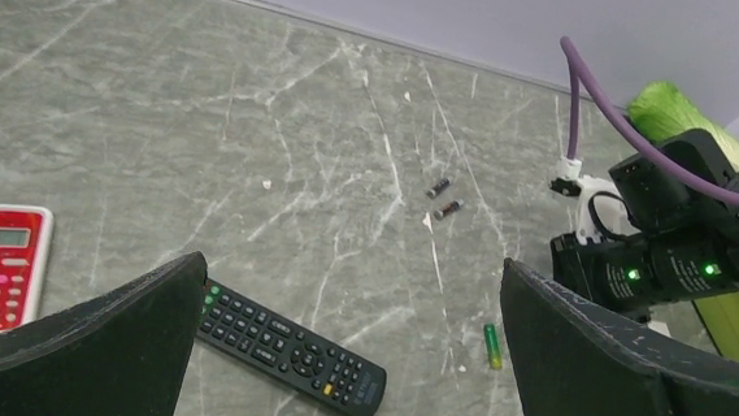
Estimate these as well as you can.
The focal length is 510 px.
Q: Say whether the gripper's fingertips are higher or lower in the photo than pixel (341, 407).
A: higher
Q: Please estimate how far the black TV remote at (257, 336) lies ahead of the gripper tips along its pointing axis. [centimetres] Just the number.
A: 9.5
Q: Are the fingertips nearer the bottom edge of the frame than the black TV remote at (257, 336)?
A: no
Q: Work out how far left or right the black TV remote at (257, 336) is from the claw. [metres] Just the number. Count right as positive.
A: -0.085
